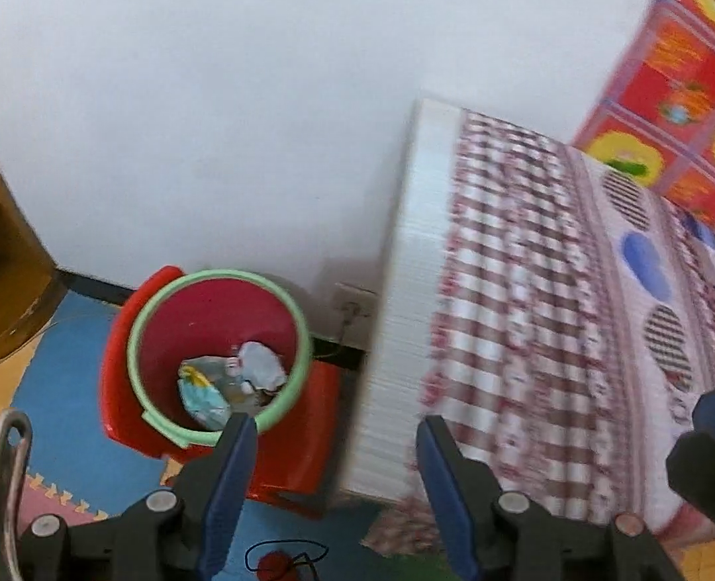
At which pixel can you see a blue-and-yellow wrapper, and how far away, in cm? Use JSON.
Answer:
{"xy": [203, 396], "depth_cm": 53.9}

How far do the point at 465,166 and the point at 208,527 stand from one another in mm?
341

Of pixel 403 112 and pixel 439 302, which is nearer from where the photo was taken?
pixel 439 302

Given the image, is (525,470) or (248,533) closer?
(525,470)

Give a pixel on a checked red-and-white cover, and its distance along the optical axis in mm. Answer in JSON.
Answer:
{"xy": [549, 317], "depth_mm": 270}

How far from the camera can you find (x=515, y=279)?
0.282m

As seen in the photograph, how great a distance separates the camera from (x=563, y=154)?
389 millimetres

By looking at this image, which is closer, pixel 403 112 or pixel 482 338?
pixel 482 338

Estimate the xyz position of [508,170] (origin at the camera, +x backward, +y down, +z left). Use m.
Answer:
(-0.352, -0.114, -0.142)

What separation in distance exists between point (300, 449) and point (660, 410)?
56.1cm

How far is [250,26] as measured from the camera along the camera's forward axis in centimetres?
36.6

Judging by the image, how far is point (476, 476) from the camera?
0.084 meters

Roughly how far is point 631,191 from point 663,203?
0.064m

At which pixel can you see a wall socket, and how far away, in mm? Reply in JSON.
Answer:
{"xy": [353, 306], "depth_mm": 781}

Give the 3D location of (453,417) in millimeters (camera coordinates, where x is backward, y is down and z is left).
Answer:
(-219, 71, -55)

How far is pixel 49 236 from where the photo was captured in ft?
2.568

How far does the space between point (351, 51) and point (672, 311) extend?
417mm

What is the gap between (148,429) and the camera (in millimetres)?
493

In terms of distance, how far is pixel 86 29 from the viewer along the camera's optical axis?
36.0 cm

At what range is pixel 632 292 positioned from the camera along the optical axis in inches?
12.01
